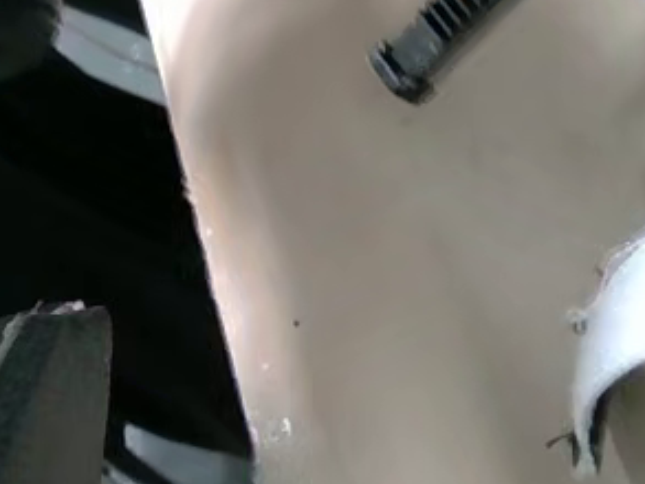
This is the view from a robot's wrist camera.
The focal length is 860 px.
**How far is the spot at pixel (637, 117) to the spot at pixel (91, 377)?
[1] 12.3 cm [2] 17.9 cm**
[1]

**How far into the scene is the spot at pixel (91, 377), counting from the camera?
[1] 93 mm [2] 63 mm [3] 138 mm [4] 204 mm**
[1]

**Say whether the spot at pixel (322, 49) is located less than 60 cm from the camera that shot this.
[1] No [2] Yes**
[2]

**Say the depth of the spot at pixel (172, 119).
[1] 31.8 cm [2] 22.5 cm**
[1]

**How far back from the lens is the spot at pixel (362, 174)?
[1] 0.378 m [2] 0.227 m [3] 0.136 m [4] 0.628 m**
[2]

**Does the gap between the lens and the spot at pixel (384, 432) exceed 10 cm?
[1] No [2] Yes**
[2]

